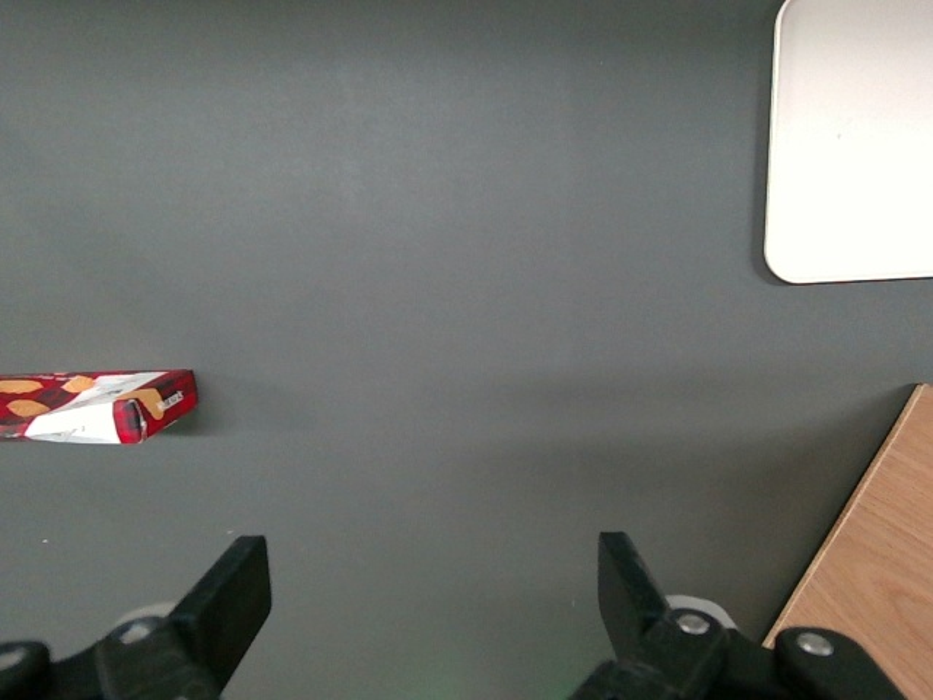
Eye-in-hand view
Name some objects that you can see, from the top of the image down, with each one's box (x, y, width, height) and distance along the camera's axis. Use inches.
- white tray: [765, 0, 168, 283]; 20.8 in
- red snack box: [0, 370, 198, 73]; 19.5 in
- brown wooden board: [765, 385, 168, 314]; 20.8 in

